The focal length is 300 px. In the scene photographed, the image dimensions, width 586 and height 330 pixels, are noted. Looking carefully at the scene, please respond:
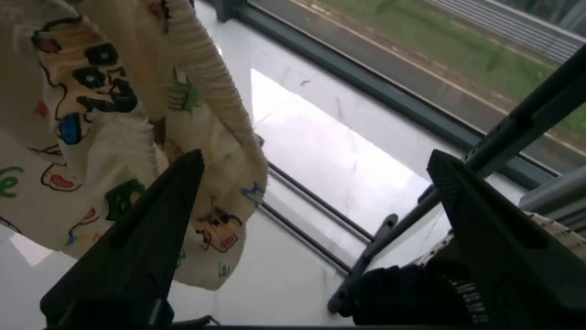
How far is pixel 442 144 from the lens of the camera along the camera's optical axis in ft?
3.873

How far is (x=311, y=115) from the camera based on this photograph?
4.016ft

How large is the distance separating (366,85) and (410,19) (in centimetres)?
29.6

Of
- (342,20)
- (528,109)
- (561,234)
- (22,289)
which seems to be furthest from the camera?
(342,20)

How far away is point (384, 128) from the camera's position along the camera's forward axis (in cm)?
121.0

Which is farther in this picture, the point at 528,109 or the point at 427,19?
the point at 427,19

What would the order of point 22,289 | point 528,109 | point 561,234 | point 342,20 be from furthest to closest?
point 342,20
point 22,289
point 561,234
point 528,109

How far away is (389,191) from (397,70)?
50.3 centimetres

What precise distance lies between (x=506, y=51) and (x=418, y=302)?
2.885ft

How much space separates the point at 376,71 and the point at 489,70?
0.411 meters

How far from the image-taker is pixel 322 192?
1.066 m

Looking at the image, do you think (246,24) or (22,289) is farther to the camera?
(246,24)

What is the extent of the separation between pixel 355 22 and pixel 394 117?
1.355 ft

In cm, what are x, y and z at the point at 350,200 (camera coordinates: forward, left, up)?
(105.5, -20.7, -12.3)

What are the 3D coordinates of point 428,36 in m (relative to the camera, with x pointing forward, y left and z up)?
(1.058, -0.489, 0.460)

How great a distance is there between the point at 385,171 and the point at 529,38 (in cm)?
59.3

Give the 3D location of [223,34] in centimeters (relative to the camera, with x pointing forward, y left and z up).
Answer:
(144.5, 32.9, 63.6)

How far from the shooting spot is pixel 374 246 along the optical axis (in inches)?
33.93

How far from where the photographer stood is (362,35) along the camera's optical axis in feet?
3.961

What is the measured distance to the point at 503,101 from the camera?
3.449ft

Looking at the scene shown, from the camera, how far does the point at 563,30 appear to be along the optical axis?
84.7 centimetres

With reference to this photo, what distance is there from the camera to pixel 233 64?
1.345m

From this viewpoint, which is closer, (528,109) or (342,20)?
(528,109)
